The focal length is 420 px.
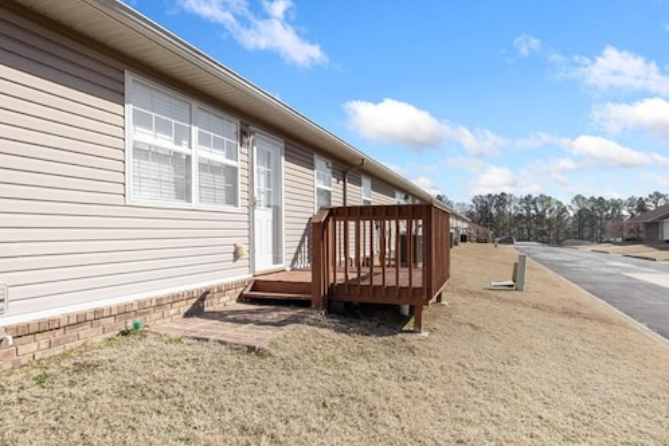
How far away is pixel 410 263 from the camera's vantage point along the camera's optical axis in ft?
17.3

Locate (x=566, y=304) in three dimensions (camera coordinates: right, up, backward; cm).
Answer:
(481, -170, -913)

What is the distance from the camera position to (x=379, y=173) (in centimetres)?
1343

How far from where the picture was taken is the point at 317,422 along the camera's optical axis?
2.88 meters

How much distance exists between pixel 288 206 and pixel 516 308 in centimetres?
461

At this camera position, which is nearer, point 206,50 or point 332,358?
point 332,358

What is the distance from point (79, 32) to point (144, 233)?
6.75ft

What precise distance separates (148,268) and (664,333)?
8381 mm

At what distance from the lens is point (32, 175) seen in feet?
11.4

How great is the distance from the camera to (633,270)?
63.2 feet

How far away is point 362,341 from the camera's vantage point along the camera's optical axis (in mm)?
4627

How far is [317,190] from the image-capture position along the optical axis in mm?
9291

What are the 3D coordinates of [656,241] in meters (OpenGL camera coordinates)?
(36.55, -2.12, -50.71)

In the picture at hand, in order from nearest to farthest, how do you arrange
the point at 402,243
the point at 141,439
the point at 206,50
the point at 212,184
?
the point at 141,439 < the point at 206,50 < the point at 212,184 < the point at 402,243

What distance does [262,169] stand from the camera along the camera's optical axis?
7179 mm

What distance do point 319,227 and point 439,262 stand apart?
2173 millimetres

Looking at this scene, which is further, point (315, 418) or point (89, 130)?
point (89, 130)

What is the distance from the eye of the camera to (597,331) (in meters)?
6.87

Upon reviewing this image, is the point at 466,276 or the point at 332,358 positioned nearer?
the point at 332,358

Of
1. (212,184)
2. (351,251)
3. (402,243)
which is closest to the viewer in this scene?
(212,184)

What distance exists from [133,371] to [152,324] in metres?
1.36

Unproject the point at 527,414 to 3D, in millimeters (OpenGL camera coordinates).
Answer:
(1544, -1544, -3487)

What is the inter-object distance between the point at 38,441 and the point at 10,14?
3315 mm
